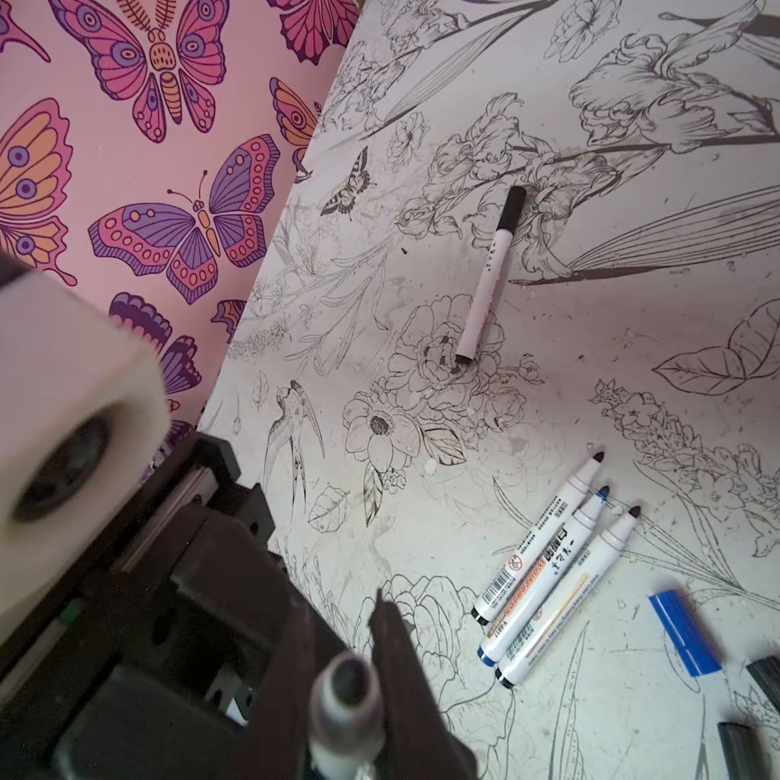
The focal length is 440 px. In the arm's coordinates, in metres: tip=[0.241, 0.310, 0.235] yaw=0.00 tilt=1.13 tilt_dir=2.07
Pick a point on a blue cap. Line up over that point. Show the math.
Blue cap: at (686, 631)
Going straight down, the gripper lands at: (627, 613)
Gap right in the picture ≈ 0.027 m
Gap up in the picture ≈ -0.007 m
Picture right, in the arm's axes = (cos(yaw), sin(yaw)) = (cos(0.00), sin(0.00)) = (1.000, 0.000)
Picture up, in the arm's axes = (-sin(yaw), cos(yaw)) = (0.000, 1.000)
Move = gap right × picture right + gap up × picture up = 0.027 × (1.000, 0.000) + (-0.007) × (0.000, 1.000) = (0.027, -0.007) m
Target = tip + move = (0.241, 0.310) + (0.027, -0.007) = (0.268, 0.303) m
Length of the move = √(0.027² + (-0.007)²) = 0.028 m
Lined up before the move (within 0.02 m)? 0.028 ≥ 0.02, so no
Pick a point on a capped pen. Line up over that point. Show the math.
Capped pen: at (491, 270)
Going straight down, the gripper lands at: (627, 613)
Gap right in the picture ≈ -0.030 m
Gap up in the picture ≈ 0.221 m
Picture right, in the arm's axes = (cos(yaw), sin(yaw)) = (cos(0.00), sin(0.00)) = (1.000, 0.000)
Picture up, in the arm's axes = (-sin(yaw), cos(yaw)) = (0.000, 1.000)
Move = gap right × picture right + gap up × picture up = -0.030 × (1.000, 0.000) + 0.221 × (0.000, 1.000) = (-0.030, 0.221) m
Target = tip + move = (0.241, 0.310) + (-0.030, 0.221) = (0.211, 0.531) m
Length of the move = √((-0.030)² + 0.221²) = 0.223 m
Lined up before the move (within 0.02 m)? 0.223 ≥ 0.02, so no
